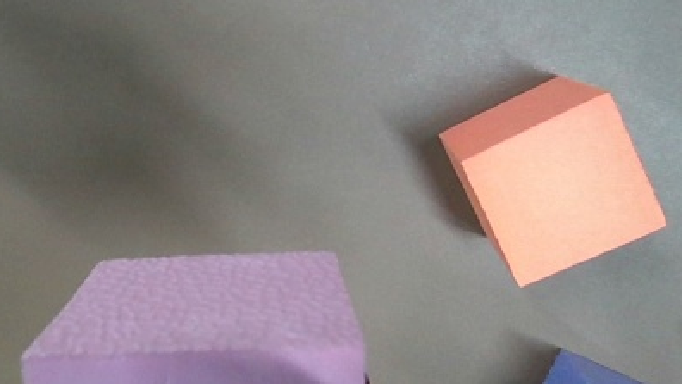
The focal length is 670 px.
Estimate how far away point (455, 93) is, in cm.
31.6
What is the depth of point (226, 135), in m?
0.331
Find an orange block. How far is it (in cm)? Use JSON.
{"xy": [550, 171], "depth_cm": 25.9}
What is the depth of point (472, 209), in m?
0.325
